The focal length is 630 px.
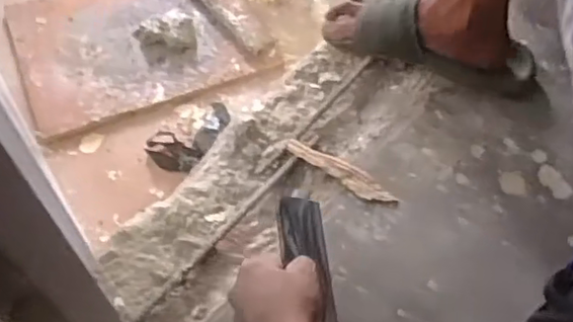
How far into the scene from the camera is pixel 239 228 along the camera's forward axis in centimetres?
77.3

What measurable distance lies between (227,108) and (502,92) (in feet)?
1.686

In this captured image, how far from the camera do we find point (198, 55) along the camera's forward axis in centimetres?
122.1

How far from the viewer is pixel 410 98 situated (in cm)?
86.3

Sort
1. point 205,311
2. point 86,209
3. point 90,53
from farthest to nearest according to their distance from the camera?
point 90,53 → point 86,209 → point 205,311

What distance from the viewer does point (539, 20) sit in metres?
0.941

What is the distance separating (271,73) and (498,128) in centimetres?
50.0

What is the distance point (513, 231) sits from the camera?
2.524 feet

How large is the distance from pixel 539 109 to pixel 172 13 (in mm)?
733

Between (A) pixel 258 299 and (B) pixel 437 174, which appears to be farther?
(B) pixel 437 174

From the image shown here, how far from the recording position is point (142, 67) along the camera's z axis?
121.0 centimetres

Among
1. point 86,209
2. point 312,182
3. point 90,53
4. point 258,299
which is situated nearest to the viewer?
point 258,299

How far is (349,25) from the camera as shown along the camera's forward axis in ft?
2.937

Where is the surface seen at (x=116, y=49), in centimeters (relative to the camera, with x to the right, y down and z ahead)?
(-33.7, -22.2, 124.0)

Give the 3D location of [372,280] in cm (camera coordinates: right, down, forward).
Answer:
(9.8, 13.8, 73.7)

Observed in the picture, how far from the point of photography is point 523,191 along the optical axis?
79.7cm

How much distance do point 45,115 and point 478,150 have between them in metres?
0.780

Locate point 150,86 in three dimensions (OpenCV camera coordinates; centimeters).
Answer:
(-25.9, -14.2, 119.1)

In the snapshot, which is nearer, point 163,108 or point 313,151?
point 313,151

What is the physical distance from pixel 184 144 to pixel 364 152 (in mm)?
422

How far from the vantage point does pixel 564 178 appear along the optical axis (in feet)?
2.643

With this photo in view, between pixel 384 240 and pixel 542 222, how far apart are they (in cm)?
19.0

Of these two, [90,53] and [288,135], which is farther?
[90,53]
